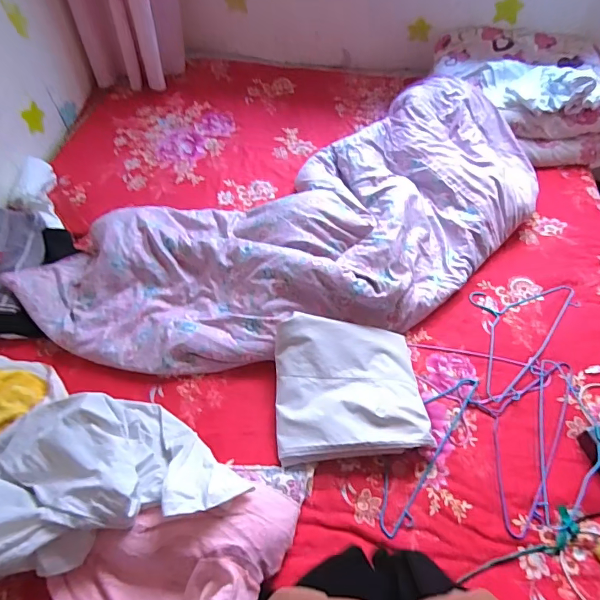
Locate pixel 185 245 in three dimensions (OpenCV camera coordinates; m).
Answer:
(-0.283, -0.135, 1.070)

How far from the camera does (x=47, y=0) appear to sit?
4.306ft

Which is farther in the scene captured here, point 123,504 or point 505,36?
point 505,36

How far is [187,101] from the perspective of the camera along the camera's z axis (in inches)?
62.21

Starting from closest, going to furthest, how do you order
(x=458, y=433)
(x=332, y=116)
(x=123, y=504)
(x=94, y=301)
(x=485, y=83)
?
(x=123, y=504), (x=458, y=433), (x=94, y=301), (x=485, y=83), (x=332, y=116)

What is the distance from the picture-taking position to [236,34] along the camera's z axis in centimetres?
163.6

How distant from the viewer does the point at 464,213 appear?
1.181 meters

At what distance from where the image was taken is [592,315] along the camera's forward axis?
3.527 ft

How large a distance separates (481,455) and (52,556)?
82.1 cm

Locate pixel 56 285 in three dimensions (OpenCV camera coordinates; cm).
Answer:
(-58.7, -3.6, 105.6)

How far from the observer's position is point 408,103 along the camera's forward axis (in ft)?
4.531

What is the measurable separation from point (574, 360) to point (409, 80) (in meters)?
1.182

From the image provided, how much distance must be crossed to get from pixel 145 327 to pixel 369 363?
0.523 meters

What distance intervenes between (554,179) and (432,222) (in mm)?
506

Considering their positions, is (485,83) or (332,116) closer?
(485,83)

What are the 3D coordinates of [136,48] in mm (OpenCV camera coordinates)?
(-573, -885, 1512)

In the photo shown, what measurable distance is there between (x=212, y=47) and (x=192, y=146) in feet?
1.649

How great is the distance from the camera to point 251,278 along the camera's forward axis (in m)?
1.043

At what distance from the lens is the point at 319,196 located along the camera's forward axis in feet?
3.796

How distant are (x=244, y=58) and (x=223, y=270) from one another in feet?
3.629

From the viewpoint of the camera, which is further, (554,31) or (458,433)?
(554,31)

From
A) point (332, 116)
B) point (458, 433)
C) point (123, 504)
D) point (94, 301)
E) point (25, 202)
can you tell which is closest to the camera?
point (123, 504)

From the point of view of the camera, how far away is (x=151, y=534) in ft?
2.468
